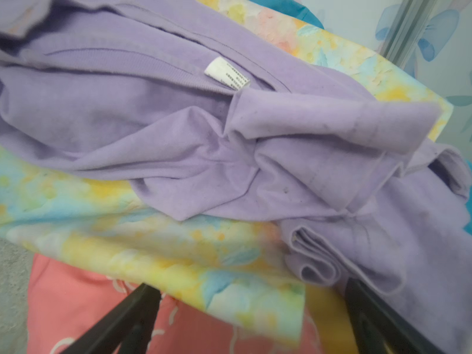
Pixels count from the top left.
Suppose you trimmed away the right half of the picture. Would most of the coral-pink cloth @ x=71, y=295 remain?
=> yes
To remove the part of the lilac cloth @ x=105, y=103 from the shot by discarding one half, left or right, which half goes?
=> left
